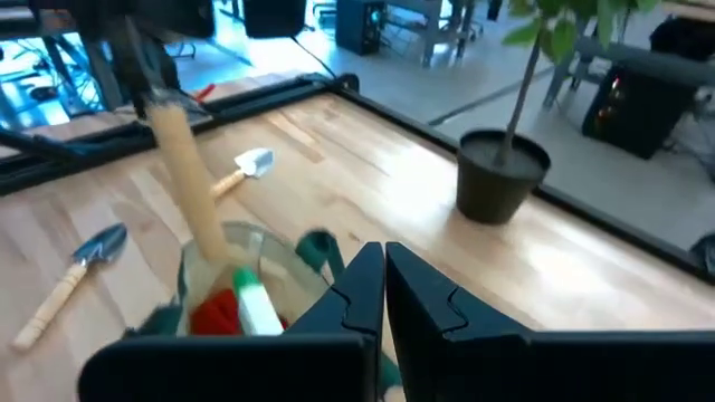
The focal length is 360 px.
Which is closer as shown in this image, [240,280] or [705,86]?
[240,280]

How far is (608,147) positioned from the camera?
2.501 meters

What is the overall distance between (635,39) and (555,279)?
3207 mm

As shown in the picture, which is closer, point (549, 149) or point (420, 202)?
point (420, 202)

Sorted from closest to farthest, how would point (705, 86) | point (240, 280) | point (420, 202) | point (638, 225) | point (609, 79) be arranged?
point (240, 280)
point (420, 202)
point (638, 225)
point (705, 86)
point (609, 79)

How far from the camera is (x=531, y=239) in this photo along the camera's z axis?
1.614 feet

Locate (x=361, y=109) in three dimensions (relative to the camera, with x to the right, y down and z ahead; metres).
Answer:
(0.012, -0.184, 0.767)

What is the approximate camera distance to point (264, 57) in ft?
10.813

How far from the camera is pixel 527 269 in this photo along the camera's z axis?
449 millimetres

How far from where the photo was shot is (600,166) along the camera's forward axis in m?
2.303

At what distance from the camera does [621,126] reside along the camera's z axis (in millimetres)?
2433

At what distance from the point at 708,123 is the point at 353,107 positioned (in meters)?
3.177

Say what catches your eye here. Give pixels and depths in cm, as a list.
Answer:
- green-and-white bottle (255, 307): 19.8 cm

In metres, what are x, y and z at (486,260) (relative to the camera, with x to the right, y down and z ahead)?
(0.165, 0.080, 0.456)

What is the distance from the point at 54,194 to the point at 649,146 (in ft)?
9.934

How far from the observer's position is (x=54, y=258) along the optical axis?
41.8 centimetres

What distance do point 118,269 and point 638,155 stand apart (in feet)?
9.848

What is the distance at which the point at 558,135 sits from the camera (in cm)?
259.3
